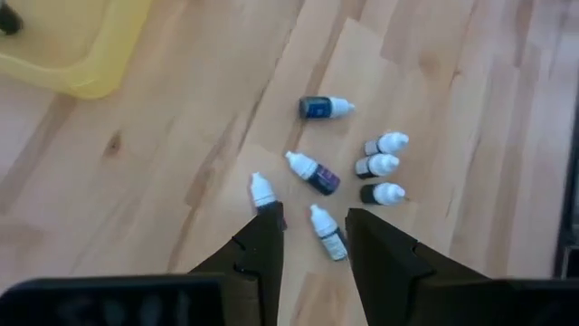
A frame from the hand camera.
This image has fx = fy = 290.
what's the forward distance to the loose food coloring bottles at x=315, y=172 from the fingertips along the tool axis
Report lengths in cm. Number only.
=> 12.2
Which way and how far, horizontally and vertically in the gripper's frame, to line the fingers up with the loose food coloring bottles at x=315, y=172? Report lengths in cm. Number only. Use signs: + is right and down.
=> [0.8, 3.0]
